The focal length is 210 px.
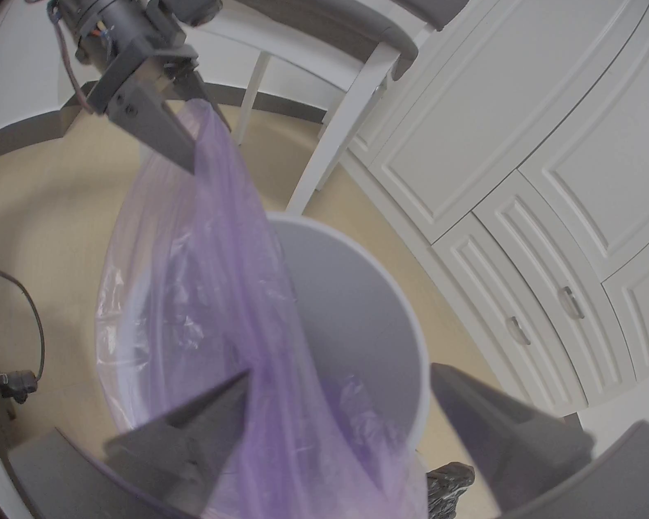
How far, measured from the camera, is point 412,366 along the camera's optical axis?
0.16m

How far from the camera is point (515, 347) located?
0.49 metres

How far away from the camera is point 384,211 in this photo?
2.660 feet

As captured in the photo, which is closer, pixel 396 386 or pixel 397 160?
pixel 396 386

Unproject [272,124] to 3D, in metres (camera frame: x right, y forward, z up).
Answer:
(-0.252, 0.886, 0.624)

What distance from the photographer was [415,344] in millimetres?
171

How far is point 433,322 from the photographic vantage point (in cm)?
57.7

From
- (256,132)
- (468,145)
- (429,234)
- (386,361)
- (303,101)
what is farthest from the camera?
(303,101)

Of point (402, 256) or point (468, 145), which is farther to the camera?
point (402, 256)

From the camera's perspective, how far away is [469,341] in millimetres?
600

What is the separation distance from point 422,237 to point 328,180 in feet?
1.35

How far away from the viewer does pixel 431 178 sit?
2.048 feet

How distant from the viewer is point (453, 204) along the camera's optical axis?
0.59 meters

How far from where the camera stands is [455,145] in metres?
0.54

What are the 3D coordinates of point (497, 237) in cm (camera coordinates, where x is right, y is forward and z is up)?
(49.8, 49.7, 6.6)

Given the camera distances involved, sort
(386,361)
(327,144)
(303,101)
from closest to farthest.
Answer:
(386,361)
(327,144)
(303,101)

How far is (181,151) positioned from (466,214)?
697mm

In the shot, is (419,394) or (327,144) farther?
(327,144)

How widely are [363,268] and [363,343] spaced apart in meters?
0.07

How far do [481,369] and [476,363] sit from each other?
1.21 inches

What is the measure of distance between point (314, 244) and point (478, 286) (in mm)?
623

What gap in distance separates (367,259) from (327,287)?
1.92 inches

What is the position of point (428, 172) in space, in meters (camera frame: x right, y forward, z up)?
(0.343, 0.627, 0.291)
